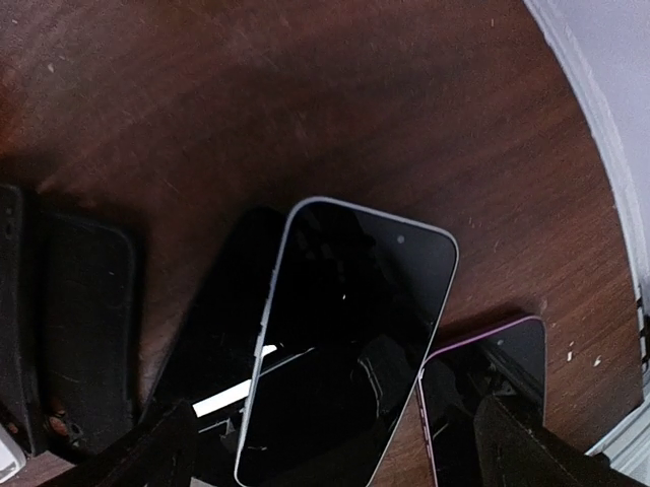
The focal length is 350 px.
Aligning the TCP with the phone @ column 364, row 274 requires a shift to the right.
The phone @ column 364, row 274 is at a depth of 14 cm.
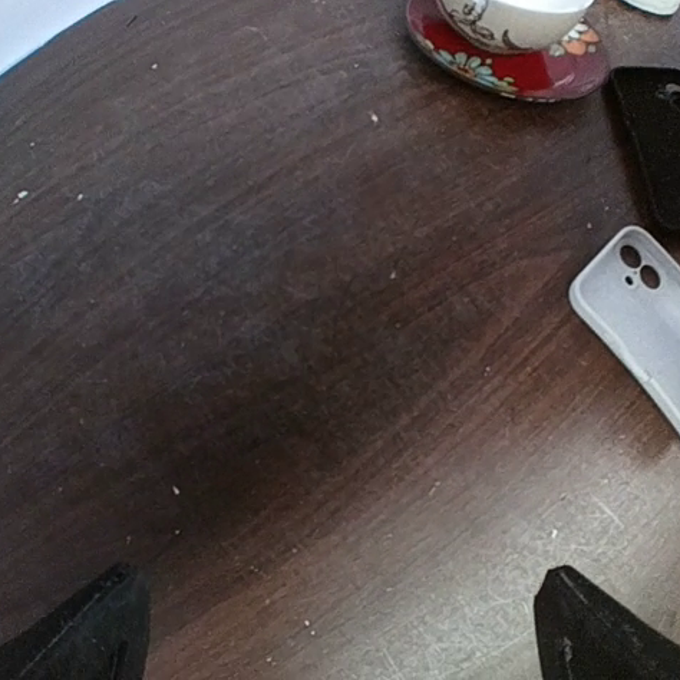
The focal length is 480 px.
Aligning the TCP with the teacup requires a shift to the right.
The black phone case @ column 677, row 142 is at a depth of 27 cm.
